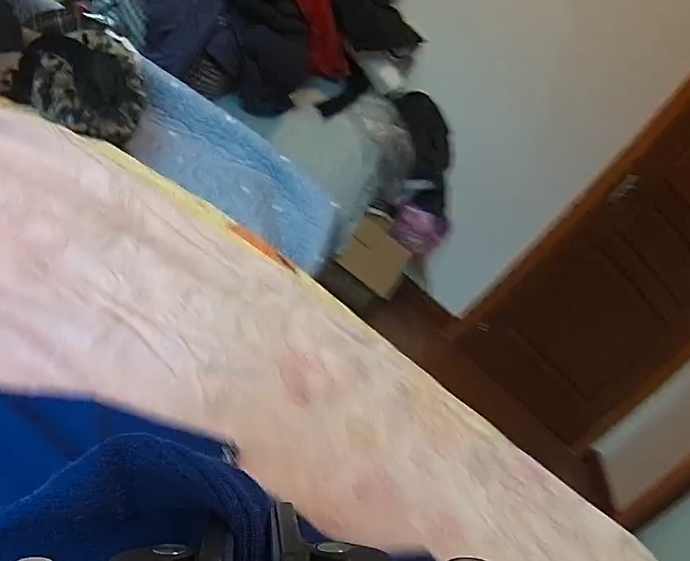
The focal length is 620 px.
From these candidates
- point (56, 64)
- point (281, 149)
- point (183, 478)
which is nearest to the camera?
point (183, 478)

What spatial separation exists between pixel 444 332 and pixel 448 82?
0.94 m

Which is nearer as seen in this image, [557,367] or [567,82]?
[567,82]

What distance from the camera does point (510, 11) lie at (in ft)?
6.47

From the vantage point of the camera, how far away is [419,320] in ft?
7.56

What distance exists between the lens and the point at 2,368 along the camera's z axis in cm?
29.2

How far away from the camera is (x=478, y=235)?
7.558ft

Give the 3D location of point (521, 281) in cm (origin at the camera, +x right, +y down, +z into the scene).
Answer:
(67.4, -1.0, 230.4)

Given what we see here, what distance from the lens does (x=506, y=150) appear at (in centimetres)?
217.2

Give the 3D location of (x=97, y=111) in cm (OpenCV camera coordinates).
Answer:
(-23.3, -17.1, 55.4)

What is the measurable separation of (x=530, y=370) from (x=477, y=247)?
0.55 m

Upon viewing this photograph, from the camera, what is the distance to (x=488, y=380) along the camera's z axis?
2.42 metres

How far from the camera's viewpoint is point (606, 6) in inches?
75.82

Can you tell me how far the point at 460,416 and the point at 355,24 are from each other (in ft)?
4.19

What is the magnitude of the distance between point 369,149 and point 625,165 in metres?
1.04

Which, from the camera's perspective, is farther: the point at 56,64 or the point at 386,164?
the point at 386,164

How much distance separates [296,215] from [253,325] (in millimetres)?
338

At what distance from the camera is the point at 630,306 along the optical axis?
91.26 inches

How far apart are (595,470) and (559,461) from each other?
221 mm

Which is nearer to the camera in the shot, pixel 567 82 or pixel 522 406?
pixel 567 82

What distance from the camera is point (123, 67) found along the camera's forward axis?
57.8 cm

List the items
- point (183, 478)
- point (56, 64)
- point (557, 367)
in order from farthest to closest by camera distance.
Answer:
point (557, 367) > point (56, 64) > point (183, 478)

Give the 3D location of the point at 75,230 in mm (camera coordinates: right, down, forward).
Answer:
(-192, -40, 418)
